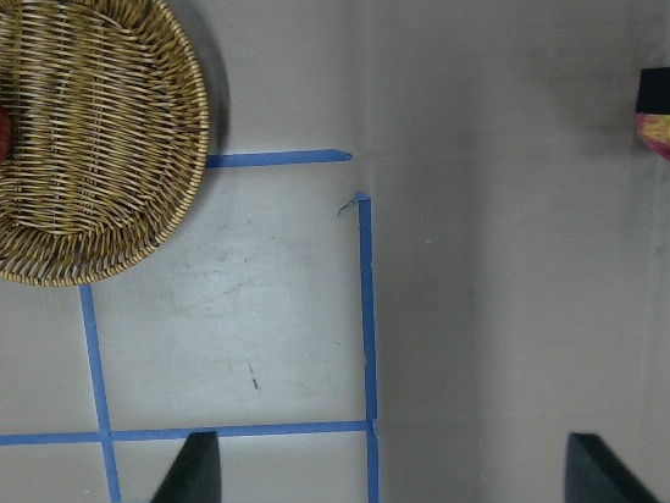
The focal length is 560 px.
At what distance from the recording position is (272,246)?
0.468 meters

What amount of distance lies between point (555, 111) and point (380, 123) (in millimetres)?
141

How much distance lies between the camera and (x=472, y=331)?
0.483 metres

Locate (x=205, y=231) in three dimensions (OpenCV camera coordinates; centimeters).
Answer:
(-10.6, -1.7, 46.5)

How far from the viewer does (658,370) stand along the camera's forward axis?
1.613ft

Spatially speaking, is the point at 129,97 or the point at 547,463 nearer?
the point at 129,97

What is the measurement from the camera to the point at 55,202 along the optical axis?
455 millimetres

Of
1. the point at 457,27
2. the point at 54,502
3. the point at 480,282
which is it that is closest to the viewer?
the point at 457,27

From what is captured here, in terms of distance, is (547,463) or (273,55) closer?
(273,55)

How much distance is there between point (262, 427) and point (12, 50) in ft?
1.195

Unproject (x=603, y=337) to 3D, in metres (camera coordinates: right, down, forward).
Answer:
(0.232, 0.074, 0.485)

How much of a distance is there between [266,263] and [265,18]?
19.1 cm

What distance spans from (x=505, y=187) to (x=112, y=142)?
1.039 feet

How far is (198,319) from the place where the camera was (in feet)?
1.569

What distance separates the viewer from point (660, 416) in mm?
499

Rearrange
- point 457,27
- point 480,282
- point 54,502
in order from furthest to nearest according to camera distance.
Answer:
point 54,502 > point 480,282 > point 457,27

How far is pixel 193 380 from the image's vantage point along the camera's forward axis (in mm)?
488

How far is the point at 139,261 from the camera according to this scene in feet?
1.540

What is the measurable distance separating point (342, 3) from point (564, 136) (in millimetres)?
205

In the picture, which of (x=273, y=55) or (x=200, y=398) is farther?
(x=200, y=398)

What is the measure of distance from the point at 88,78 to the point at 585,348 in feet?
1.521

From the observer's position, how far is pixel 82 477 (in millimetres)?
504

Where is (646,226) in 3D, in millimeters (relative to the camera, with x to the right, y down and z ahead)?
(259, -21, 470)
